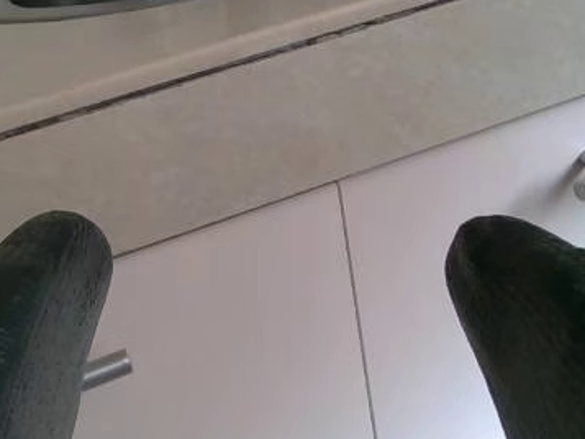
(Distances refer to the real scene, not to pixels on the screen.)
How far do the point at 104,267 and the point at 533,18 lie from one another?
27.3cm

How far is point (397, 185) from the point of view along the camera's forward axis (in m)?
0.342

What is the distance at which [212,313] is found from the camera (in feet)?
1.113

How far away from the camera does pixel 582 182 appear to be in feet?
1.172

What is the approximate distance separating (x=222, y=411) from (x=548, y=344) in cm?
32.3

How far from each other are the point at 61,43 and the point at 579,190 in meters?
0.275

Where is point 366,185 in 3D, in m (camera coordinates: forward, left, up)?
(0.334, -0.036, 0.017)

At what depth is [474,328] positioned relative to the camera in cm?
9.8

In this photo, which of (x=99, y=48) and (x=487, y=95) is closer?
(x=99, y=48)

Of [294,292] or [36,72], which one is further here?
[294,292]

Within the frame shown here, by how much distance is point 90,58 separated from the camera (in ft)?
0.929

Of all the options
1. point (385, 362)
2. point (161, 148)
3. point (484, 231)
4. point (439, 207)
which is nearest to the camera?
point (484, 231)

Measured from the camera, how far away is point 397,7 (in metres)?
0.285

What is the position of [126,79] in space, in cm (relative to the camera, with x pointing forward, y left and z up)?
(25.7, 6.6, 5.6)

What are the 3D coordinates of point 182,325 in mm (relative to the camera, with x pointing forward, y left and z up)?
(336, 55, -53)

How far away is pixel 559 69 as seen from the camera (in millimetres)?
336

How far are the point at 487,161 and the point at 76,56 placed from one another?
0.705 feet

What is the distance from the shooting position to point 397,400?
1.417ft

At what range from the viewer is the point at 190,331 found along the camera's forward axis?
340 millimetres

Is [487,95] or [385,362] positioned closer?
[487,95]

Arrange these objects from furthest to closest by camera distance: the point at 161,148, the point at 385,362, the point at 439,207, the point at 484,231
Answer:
the point at 385,362
the point at 439,207
the point at 161,148
the point at 484,231

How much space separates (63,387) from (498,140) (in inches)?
12.17

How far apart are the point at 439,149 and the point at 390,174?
0.093ft
